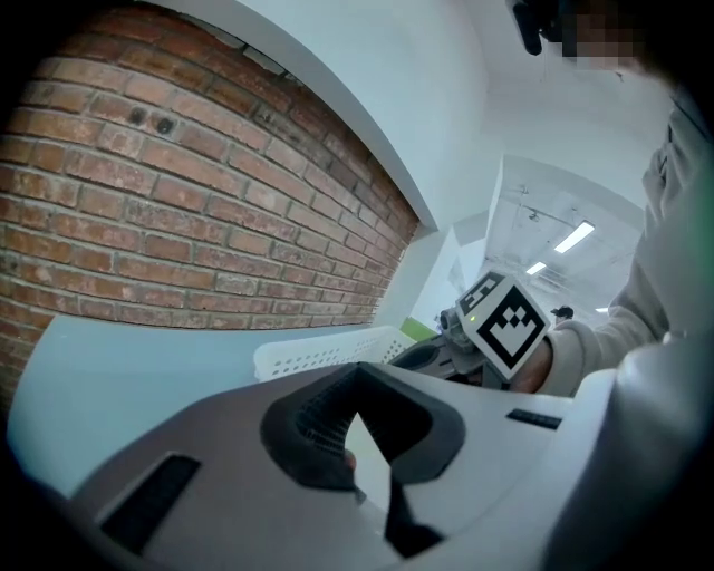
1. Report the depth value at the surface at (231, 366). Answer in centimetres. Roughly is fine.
Looks like 32 centimeters.
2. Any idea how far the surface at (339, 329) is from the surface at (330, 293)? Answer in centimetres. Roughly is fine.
Somewhere around 21 centimeters.
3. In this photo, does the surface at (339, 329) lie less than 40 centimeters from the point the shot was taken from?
No
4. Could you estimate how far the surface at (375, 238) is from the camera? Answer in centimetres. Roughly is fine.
It's about 73 centimeters away.
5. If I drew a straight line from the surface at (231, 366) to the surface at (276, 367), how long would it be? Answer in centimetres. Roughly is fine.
They're about 26 centimeters apart.
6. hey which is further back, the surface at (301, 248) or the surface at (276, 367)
The surface at (301, 248), I'd say.
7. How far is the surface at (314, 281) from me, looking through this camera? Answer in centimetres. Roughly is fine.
Estimated at 59 centimeters.
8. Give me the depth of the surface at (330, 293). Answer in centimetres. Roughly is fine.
Estimated at 67 centimeters.
